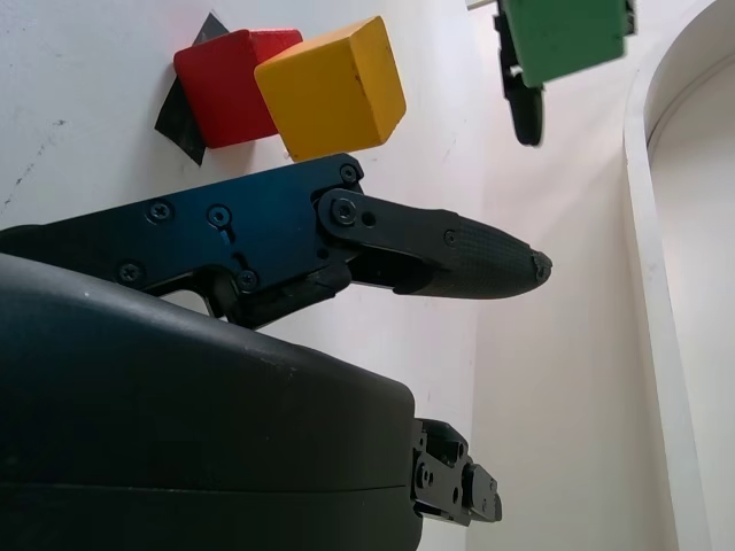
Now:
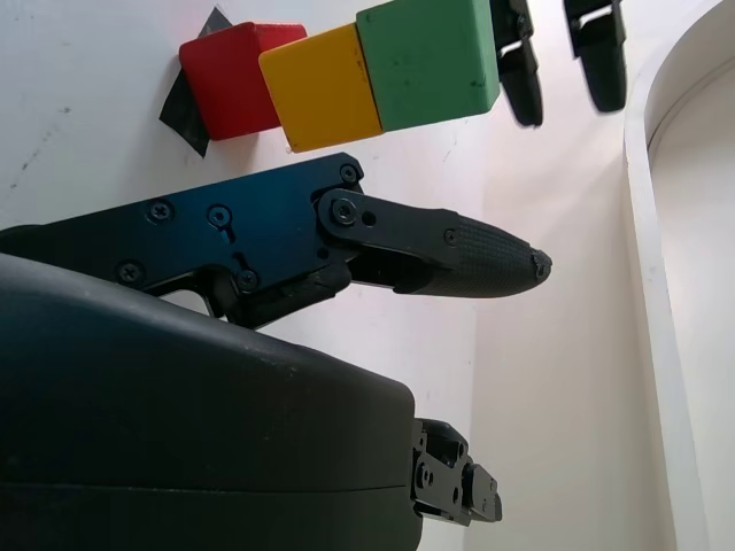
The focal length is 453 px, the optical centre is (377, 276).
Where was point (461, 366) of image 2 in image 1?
[461, 366]
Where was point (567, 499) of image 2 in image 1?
[568, 497]
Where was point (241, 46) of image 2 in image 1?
[237, 54]
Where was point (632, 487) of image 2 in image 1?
[633, 485]
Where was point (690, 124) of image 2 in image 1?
[690, 120]
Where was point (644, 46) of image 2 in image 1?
[644, 42]
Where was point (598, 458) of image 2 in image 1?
[599, 456]
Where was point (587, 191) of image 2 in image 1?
[587, 188]
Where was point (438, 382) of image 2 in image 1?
[438, 383]
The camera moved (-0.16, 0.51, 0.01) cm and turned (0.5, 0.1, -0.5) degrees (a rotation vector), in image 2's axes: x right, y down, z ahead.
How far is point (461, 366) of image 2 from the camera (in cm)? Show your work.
In image 1: (461, 366)
Lens distortion: small
With the camera's turn undone = (461, 366) rotated by (-0.5, -0.1, 0.5) degrees = (460, 371)
Shift in y = 371 − 366 = 5 px, too small to triangulate
Estimated depth ≈ 55.8 cm
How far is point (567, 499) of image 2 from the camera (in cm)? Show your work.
In image 1: (568, 497)
Lens distortion: small
With the camera's turn undone = (568, 497) rotated by (-0.5, -0.1, 0.5) degrees = (566, 503)
Shift in y = 503 − 499 = 4 px, too small to triangulate
Estimated depth ≈ 58.2 cm
